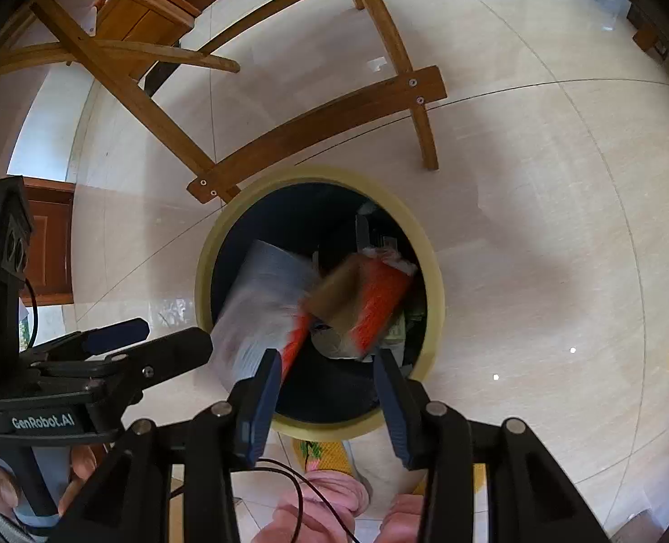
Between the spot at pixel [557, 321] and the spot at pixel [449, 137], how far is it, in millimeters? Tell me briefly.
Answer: About 353 millimetres.
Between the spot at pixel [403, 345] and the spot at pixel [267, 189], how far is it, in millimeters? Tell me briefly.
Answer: About 209 millimetres.
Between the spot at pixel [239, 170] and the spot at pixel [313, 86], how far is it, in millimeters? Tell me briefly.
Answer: About 312 millimetres.
